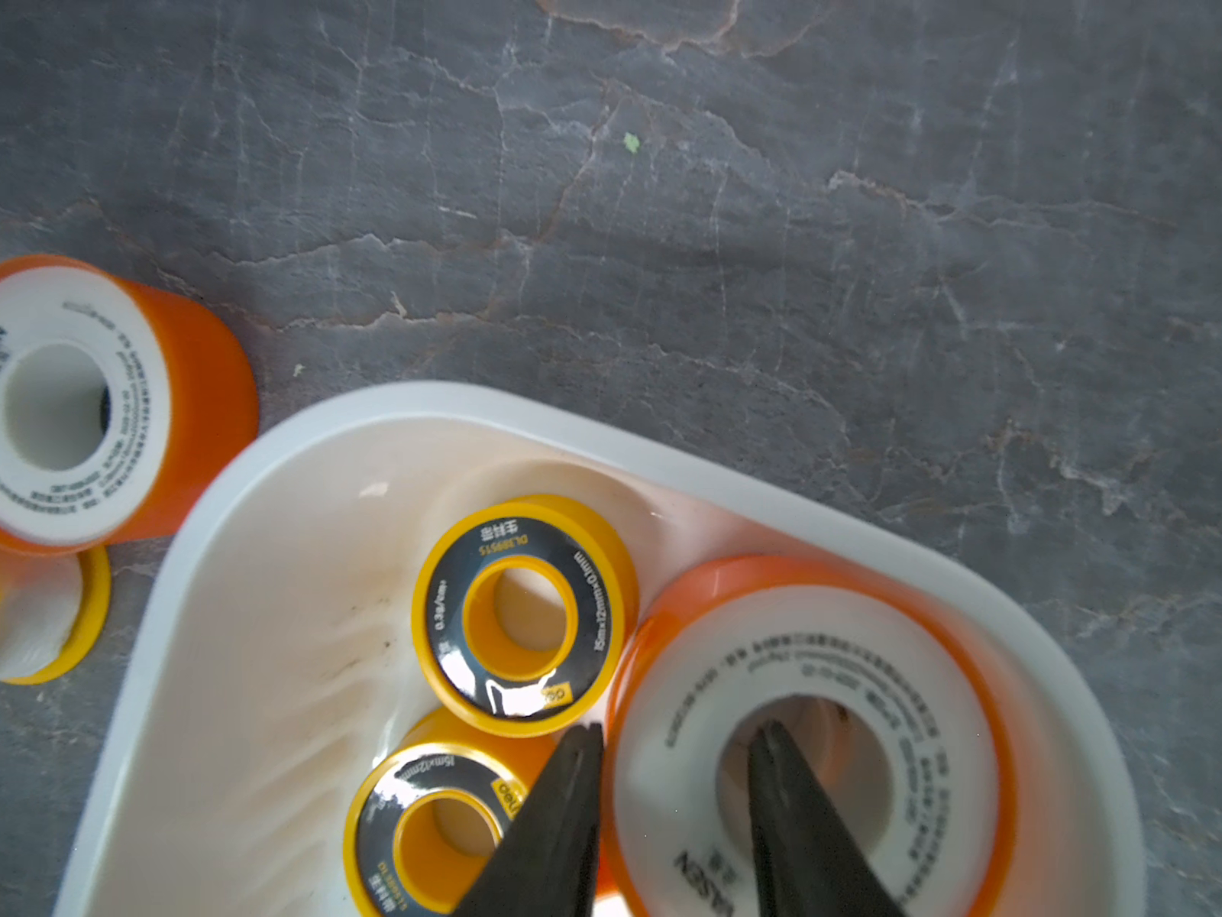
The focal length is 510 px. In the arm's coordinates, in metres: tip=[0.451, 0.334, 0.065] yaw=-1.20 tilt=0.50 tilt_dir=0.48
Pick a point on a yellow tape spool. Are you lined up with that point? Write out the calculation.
Yellow tape spool: pixel (518, 689)
Going straight down, the gripper lands at: (677, 749)
Error right in the image ≈ -0.042 m
Error up in the image ≈ -0.002 m
Image right, in the arm's axes = (cos(yaw), sin(yaw)) = (cos(-1.20), sin(-1.20)) = (0.362, -0.932)
Image up, in the arm's axes = (-sin(yaw), cos(yaw)) = (0.932, 0.362)
Move = error right × image right + error up × image up = -0.042 × (0.362, -0.932) + (-0.002) × (0.932, 0.362) = (-0.017, 0.038) m
New position = tip + move = (0.451, 0.334) + (-0.017, 0.038) = (0.434, 0.372) m
Distance to move = √((-0.017)² + 0.038²) = 0.042 m
Lined up (within 0.02 m)? 0.042 ≥ 0.02, so no
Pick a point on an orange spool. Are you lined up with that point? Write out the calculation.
Orange spool: pixel (142, 351)
Going straight down, the gripper lands at: (677, 749)
Error right in the image ≈ -0.139 m
Error up in the image ≈ 0.076 m
Image right, in the arm's axes = (cos(yaw), sin(yaw)) = (cos(-1.20), sin(-1.20)) = (0.362, -0.932)
Image up, in the arm's axes = (-sin(yaw), cos(yaw)) = (0.932, 0.362)
Move = error right × image right + error up × image up = -0.139 × (0.362, -0.932) + 0.076 × (0.932, 0.362) = (0.021, 0.157) m
New position = tip + move = (0.451, 0.334) + (0.021, 0.157) = (0.472, 0.491) m
Distance to move = √(0.021² + 0.157²) = 0.158 m
Lined up (within 0.02 m)? 0.158 ≥ 0.02, so no
